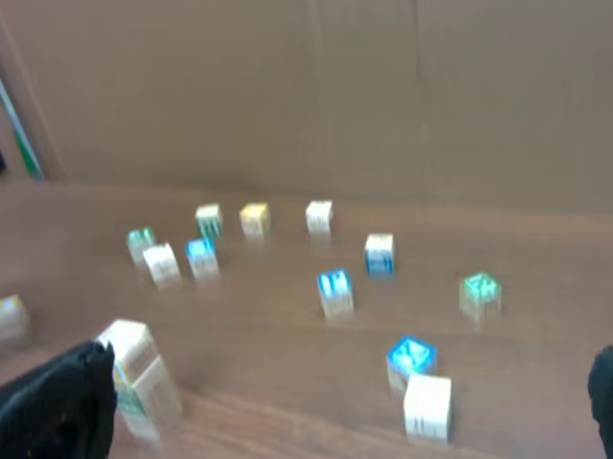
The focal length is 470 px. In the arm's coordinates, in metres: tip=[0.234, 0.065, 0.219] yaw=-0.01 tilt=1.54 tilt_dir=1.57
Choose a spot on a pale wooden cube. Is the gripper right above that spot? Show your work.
Pale wooden cube: at (425, 402)
Spot straight below the gripper: below the picture
Offset right in the picture ~ 0.021 m
Offset up in the picture ~ 0.162 m
Picture right, in the arm's axes = (cos(yaw), sin(yaw)) = (cos(-0.01), sin(-0.01)) = (1.000, -0.010)
Picture up, in the arm's axes = (-sin(yaw), cos(yaw)) = (0.010, 1.000)
Move = offset right * picture right + offset up * picture up = 0.021 * (1.000, -0.010) + 0.162 * (0.010, 1.000) = (0.023, 0.162) m
New position = tip + move = (0.234, 0.065) + (0.023, 0.162) = (0.257, 0.227) m
Distance to move = sqrt(0.023**2 + 0.162**2) = 0.164 m
Lined up (within 0.02 m)? 0.164 >= 0.02, so no
